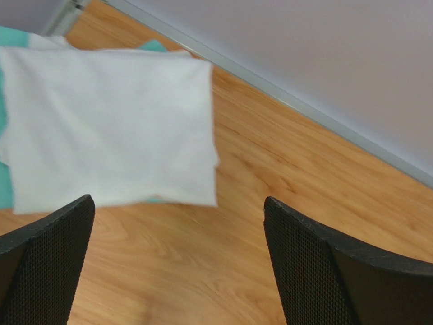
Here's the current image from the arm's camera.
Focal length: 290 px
- Measure the straight-line distance from the white t-shirt near x=107, y=128 to the teal t-shirt near x=1, y=184.
a: 14 cm b: 30 cm c: 66 cm d: 141 cm
- a
- Guess how far the teal t-shirt near x=1, y=184 is from the lens.
a: 67 cm b: 9 cm c: 35 cm d: 18 cm
- c
- The white t-shirt near x=107, y=128 width?
a: 40 cm b: 26 cm
- b
- Please report the distance between the lens and the white t-shirt near x=107, y=128.
a: 64 cm b: 108 cm c: 22 cm d: 37 cm
- d
